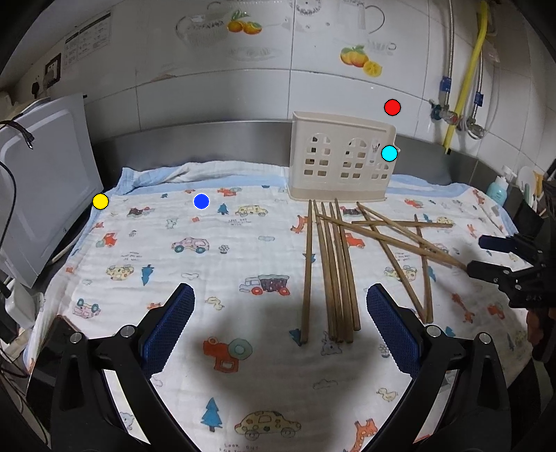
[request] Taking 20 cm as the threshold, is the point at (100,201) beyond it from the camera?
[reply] Yes
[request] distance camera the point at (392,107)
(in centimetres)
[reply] 39.2
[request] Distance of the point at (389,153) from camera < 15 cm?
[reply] No
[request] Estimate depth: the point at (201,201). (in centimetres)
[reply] 34.9
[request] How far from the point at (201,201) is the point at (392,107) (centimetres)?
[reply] 46.1
